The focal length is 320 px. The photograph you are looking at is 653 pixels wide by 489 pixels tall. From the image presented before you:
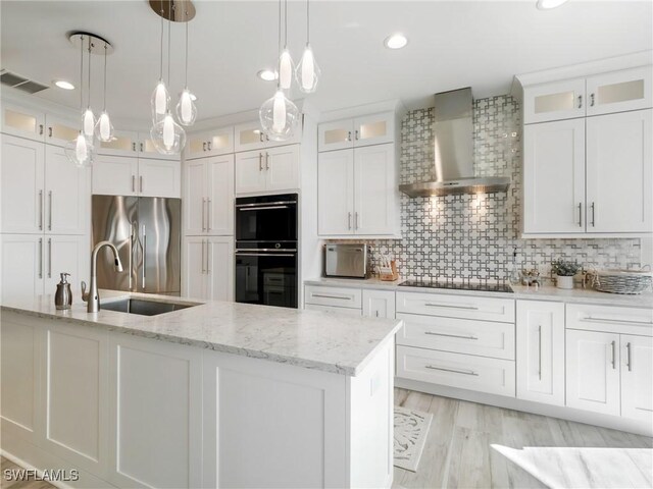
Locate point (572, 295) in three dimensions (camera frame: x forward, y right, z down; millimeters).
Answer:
(2301, 1770, 370)

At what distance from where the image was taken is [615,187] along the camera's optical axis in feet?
7.79

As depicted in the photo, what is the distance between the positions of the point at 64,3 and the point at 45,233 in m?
2.17

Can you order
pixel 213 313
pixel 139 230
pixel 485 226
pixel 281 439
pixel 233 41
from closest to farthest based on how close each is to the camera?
pixel 281 439
pixel 213 313
pixel 233 41
pixel 485 226
pixel 139 230

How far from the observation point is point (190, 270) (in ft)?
12.0

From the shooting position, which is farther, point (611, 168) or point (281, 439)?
point (611, 168)

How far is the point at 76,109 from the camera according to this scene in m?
3.25

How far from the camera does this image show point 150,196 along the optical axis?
3.69m

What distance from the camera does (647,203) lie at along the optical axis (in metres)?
2.29

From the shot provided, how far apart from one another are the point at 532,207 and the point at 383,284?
1.38 metres

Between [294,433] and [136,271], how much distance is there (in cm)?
318

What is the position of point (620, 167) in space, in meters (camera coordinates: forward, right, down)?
(2.36, 2.16, -0.57)

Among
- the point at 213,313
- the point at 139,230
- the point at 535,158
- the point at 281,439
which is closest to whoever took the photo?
the point at 281,439

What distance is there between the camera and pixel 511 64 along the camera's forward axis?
245 cm

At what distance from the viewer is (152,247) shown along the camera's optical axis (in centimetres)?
365

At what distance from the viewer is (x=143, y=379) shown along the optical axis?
1433 millimetres

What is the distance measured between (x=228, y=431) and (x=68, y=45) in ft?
8.78

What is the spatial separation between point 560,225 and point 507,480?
1.85 metres

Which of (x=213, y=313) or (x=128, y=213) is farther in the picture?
(x=128, y=213)

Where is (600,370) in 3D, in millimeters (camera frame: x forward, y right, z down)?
(2213, 1893, 870)

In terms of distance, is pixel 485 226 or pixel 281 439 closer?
pixel 281 439

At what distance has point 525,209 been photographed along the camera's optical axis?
2637 mm

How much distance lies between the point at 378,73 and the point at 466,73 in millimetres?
720
